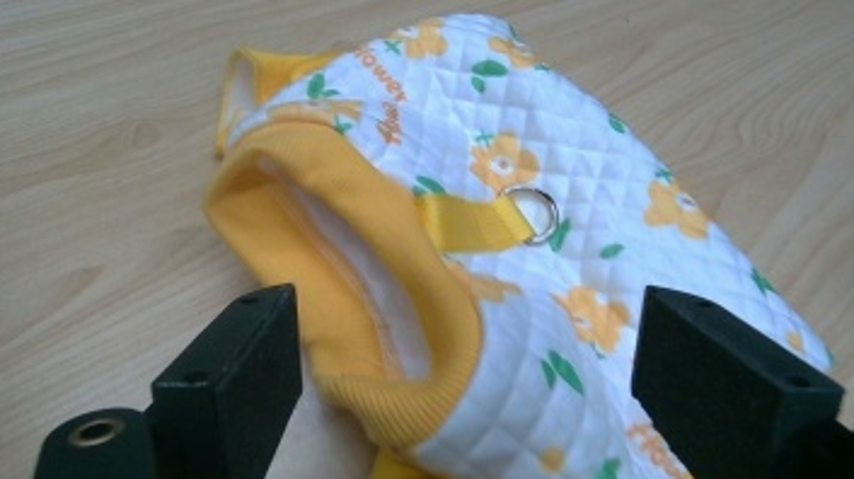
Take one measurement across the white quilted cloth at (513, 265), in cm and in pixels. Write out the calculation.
True size ≈ 18.4 cm
Endpoints: (351, 54), (677, 478)
Size in pixels = √((677 - 351)² + (478 - 54)²) = 535 px
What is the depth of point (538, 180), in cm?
20.5
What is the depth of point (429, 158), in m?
0.18
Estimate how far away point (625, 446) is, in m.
0.14
